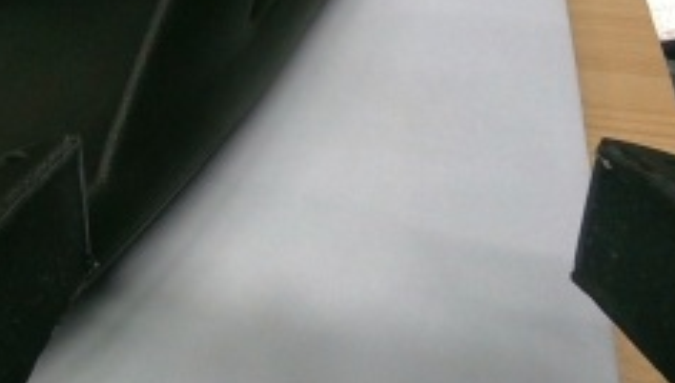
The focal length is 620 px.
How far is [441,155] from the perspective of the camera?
176 mm

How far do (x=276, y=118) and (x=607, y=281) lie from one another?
4.20 inches

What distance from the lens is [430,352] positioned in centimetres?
13.7

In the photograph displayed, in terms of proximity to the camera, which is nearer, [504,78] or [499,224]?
[499,224]

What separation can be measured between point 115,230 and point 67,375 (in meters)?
0.03

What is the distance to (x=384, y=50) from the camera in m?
0.21

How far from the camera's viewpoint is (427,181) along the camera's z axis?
0.17 metres

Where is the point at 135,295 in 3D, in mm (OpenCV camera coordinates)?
(-46, 24, 140)

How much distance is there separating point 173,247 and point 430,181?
69 mm

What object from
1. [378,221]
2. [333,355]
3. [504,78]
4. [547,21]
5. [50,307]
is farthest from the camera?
[547,21]

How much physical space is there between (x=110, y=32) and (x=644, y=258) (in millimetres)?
146

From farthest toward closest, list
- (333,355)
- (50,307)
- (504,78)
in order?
(504,78), (333,355), (50,307)

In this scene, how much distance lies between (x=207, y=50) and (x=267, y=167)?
0.119 feet

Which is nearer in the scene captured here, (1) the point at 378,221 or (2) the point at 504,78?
(1) the point at 378,221

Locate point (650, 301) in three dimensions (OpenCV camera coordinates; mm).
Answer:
(42, 15, 90)

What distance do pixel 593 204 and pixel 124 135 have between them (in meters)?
0.09

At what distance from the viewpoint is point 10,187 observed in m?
0.07

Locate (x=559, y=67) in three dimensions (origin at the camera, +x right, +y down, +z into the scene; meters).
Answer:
(0.070, -0.040, 0.205)

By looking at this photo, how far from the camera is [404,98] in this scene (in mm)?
191

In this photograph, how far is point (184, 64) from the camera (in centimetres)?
14.5

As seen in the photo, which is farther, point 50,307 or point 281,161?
point 281,161

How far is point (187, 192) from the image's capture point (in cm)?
16.1

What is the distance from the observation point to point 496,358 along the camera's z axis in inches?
5.42
